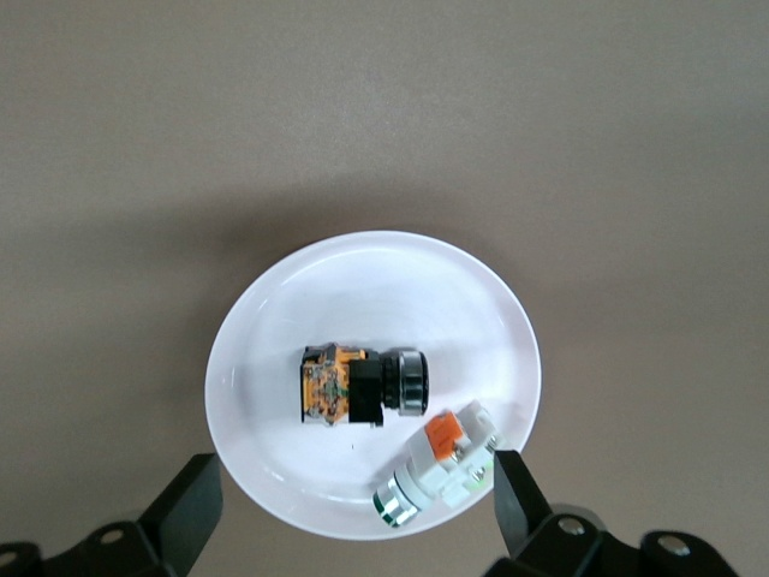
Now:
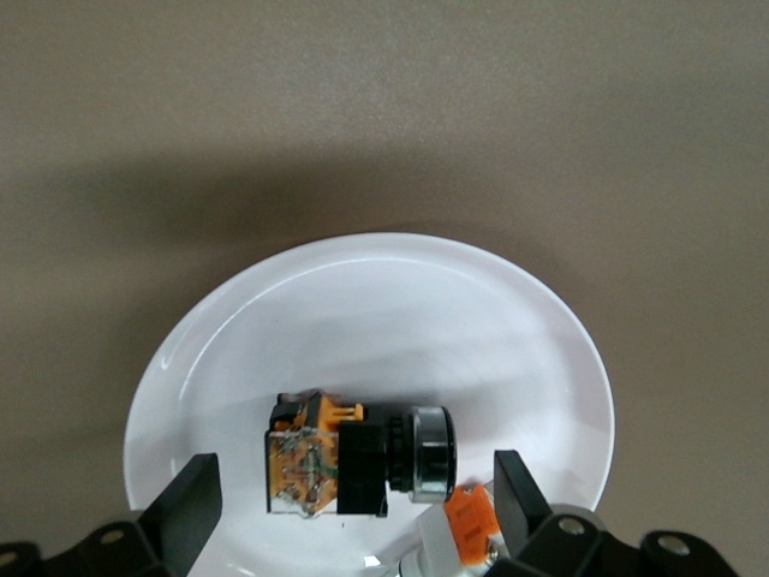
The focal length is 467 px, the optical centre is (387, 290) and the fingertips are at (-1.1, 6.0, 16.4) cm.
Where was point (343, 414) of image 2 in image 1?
[351, 355]
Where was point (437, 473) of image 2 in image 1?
[416, 393]
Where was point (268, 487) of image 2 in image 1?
[302, 404]
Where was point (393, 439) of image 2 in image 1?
[385, 372]
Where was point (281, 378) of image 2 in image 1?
[308, 333]
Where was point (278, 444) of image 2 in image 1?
[308, 373]
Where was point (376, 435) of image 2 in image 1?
[374, 368]
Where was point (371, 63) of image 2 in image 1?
[364, 123]
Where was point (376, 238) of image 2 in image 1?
[371, 235]
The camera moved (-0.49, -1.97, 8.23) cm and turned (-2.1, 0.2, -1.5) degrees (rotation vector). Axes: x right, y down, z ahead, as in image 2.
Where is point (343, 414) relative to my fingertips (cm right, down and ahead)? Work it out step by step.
In image 1: (351, 355)
Lens distortion: small
Without the rotation = (351, 355) rotated by (2.1, -0.2, 1.5) degrees = (348, 337)
Disparity in y = 337 - 414 = -77 px
Pixels from centre = 337 - 290 = 47 px
Depth = (focal length * move down - pixels from centre * move ahead) / disparity = (467 * (-1.97) - 47 * 8.23) / (-77) = (-919.99 - 386.81) / (-77) = -1306.8 / (-77) = 17.0 cm
Right of the camera = (x - centre x) * depth / focal length = (343 - 387) * 17.0 / 467 = -1.6 cm
Down from the camera = (y - centre y) * depth / focal length = (414 - 290) * 17.0 / 467 = 4.5 cm
Offset = (right, down, depth) - fingertips = (-1.6, 4.5, 17.0) - (-1.1, 6.0, 16.4) = (-0.5, -1.5, 0.6) cm
Would closing now pinch that exact spot? maybe
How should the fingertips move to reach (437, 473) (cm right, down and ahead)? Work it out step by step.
In image 1: (416, 393)
Lens distortion: small
Without the rotation = (416, 393) rotated by (2.1, -0.2, 1.5) degrees = (412, 376)
Disparity in y = 376 - 473 = -97 px
Pixels from centre = 376 - 290 = 86 px
Depth = (focal length * move down - pixels from centre * move ahead) / disparity = (467 * (-1.97) - 86 * 8.23) / (-97) = (-919.99 - 707.78) / (-97) = -1627.77 / (-97) = 16.8 cm
Right of the camera = (x - centre x) * depth / focal length = (437 - 387) * 16.8 / 467 = 1.8 cm
Down from the camera = (y - centre y) * depth / focal length = (473 - 290) * 16.8 / 467 = 6.6 cm
Offset = (right, down, depth) - fingertips = (1.8, 6.6, 16.8) - (-1.1, 6.0, 16.4) = (2.9, 0.6, 0.4) cm
Would closing now pinch that exact spot? maybe
